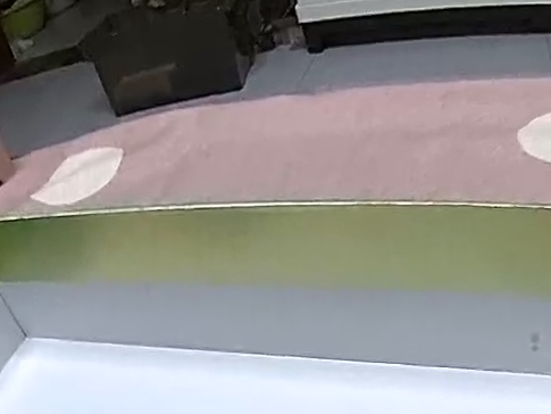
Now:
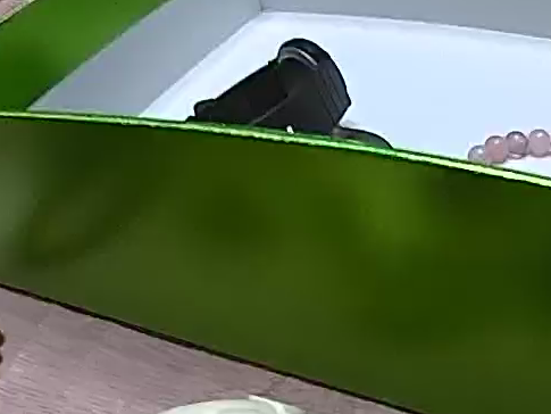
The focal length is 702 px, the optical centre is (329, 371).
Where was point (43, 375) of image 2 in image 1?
out of view
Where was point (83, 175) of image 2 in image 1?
out of view
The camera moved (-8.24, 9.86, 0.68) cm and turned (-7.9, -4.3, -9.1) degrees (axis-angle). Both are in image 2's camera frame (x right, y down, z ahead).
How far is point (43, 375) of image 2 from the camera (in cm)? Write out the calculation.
Match in image 1: out of view, so can't triangulate
Depth ≈ 19.1 cm
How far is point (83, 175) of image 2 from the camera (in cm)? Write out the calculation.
Match in image 1: out of view, so can't triangulate
Depth ≈ 14.7 cm
